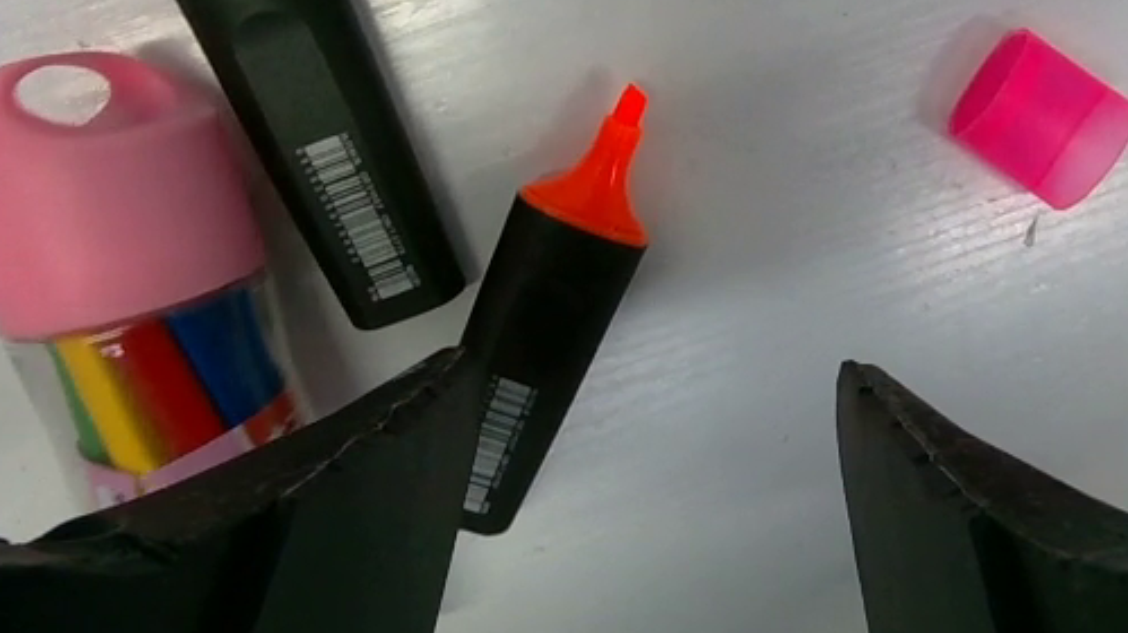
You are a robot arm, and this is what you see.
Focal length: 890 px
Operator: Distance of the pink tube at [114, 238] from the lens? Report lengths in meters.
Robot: 0.147 meters
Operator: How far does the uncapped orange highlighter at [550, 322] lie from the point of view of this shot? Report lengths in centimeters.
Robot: 17.5 centimeters
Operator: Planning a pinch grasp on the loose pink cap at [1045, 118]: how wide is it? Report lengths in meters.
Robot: 0.034 meters
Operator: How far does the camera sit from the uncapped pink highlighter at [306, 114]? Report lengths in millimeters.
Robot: 159 millimeters
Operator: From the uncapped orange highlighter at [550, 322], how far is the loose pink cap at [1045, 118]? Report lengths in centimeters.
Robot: 10.9 centimeters
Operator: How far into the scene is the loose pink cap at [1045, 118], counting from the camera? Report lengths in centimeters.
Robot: 18.1 centimeters
